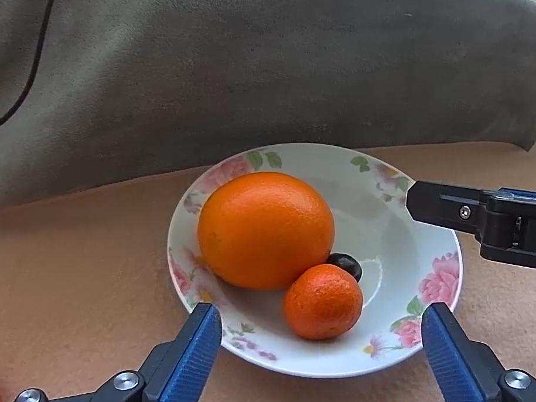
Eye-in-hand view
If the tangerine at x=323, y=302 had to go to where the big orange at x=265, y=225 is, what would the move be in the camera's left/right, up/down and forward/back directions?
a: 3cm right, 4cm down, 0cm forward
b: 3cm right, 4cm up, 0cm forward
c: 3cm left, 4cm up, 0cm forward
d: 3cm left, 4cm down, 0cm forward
c
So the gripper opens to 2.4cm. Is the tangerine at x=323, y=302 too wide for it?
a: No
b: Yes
b
